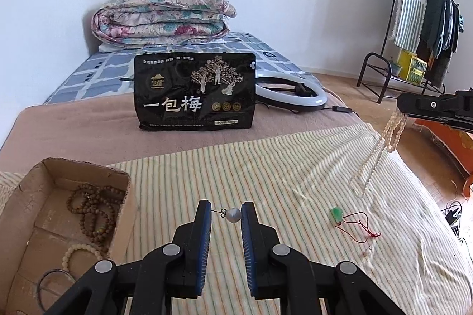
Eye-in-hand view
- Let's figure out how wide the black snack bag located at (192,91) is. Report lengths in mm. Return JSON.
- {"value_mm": 154}
